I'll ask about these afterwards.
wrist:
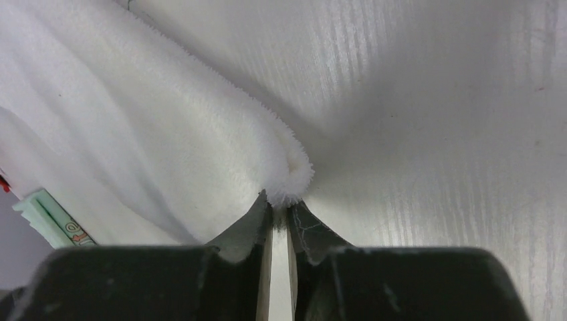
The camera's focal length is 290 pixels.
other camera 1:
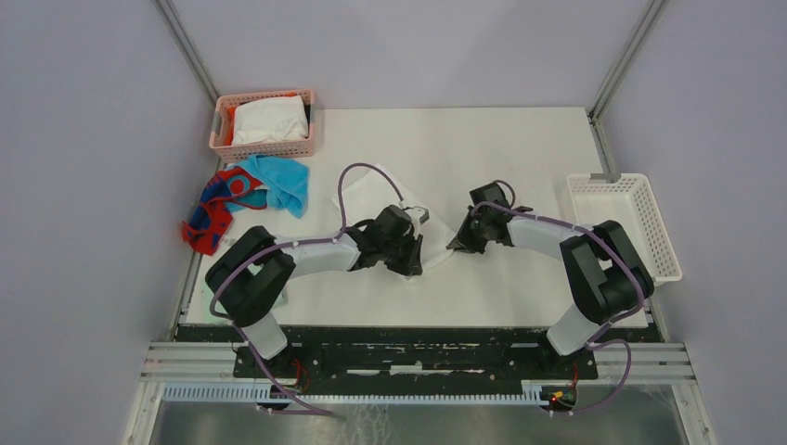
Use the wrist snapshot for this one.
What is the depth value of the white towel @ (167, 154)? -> 19 centimeters
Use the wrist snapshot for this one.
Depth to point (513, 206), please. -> 10 centimeters
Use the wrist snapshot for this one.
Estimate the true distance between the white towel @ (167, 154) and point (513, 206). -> 18 centimeters
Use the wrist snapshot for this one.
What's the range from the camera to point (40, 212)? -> 42 centimeters
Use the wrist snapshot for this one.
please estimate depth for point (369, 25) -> 9 centimeters
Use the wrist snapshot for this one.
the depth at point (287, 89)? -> 12 centimeters
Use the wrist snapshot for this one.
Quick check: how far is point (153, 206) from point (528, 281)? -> 25 centimeters
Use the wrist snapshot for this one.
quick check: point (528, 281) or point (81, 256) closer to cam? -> Point (81, 256)
